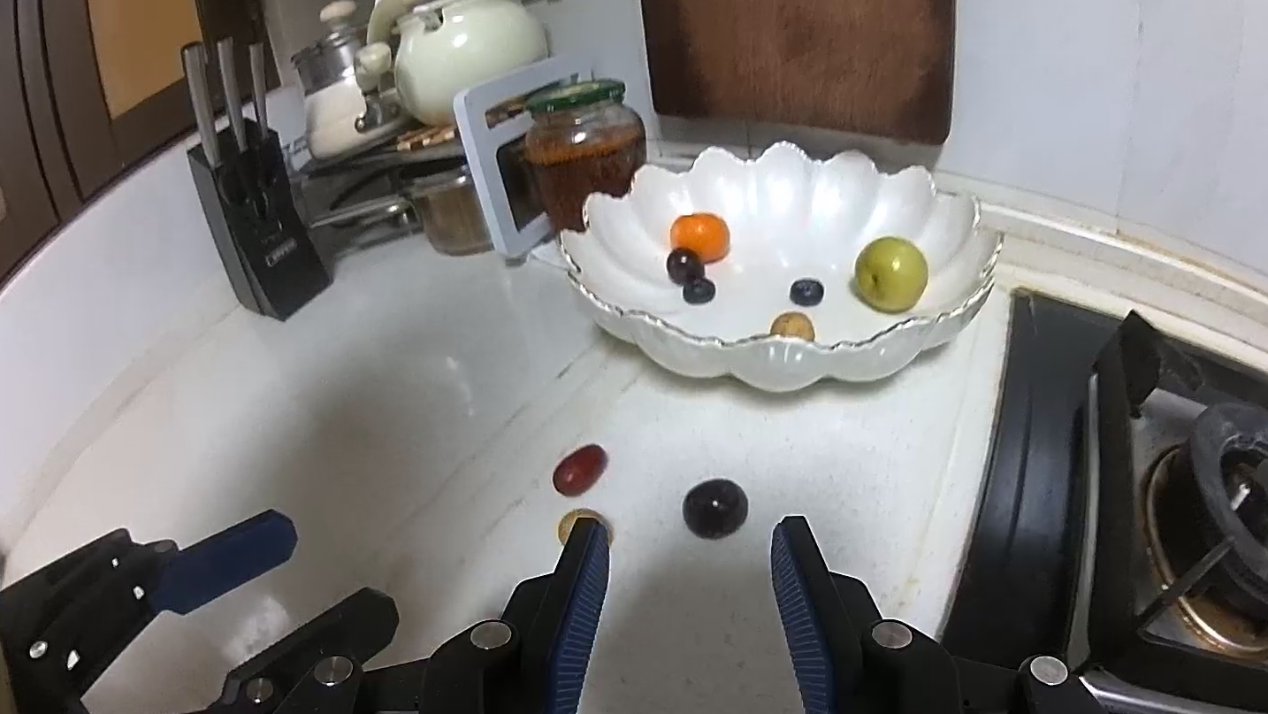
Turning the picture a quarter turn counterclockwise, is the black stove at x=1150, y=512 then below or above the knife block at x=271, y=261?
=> above
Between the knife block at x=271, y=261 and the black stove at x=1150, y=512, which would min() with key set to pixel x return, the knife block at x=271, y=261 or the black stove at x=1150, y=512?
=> the knife block
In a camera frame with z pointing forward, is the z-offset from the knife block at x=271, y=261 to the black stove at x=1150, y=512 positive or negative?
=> negative
